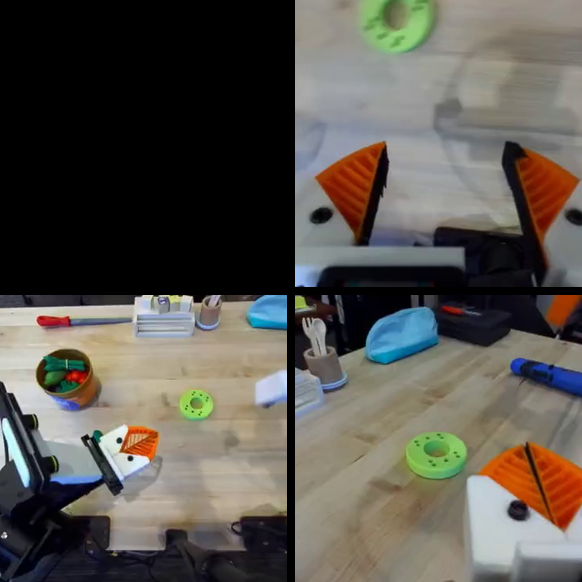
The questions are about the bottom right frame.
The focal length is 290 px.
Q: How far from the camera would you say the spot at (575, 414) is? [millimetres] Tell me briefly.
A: The depth of the spot at (575, 414) is 535mm.
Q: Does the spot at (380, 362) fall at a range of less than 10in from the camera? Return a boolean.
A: False
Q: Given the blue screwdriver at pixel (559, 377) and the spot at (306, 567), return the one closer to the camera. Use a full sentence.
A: Comparing how far the blue screwdriver at pixel (559, 377) and the spot at (306, 567) are from the camera, the nearer is the spot at (306, 567).
